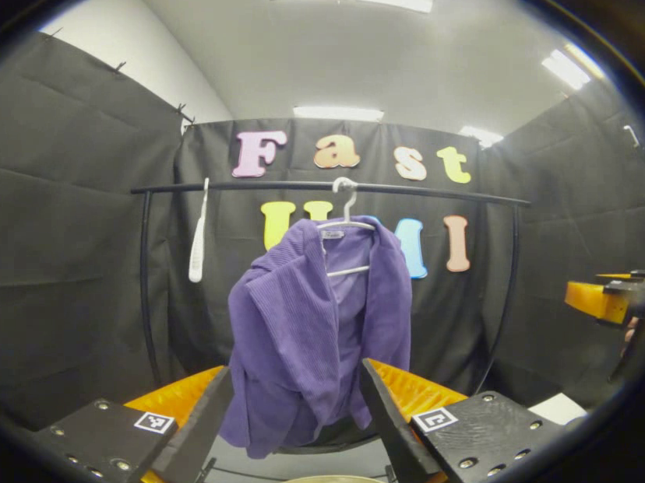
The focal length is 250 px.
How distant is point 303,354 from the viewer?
33.9 cm

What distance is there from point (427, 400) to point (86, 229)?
1042 millimetres

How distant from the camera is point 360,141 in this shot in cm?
117.2

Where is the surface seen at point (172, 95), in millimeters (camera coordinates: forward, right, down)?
(1262, -1038, -1232)

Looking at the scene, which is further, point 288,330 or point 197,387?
point 288,330

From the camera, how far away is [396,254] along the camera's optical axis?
1.558ft

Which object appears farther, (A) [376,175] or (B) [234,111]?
(B) [234,111]

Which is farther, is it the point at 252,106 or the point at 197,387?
the point at 252,106

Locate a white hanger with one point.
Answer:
[347, 218]

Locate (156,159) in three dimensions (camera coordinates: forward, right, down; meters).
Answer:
(0.971, -0.809, -0.471)

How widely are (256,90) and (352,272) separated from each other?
2.542 meters

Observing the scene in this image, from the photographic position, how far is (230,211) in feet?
3.525

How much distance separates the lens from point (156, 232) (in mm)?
955

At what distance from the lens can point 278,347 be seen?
314 mm

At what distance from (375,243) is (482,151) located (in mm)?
1169

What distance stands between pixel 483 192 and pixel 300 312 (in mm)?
1175

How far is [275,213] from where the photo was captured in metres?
1.086

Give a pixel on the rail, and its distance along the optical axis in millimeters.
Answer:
[326,186], 451 millimeters

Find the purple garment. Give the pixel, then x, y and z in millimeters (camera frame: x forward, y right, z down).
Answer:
[311, 331], at (344, -12, 151)

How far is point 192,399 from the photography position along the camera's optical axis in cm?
8.8
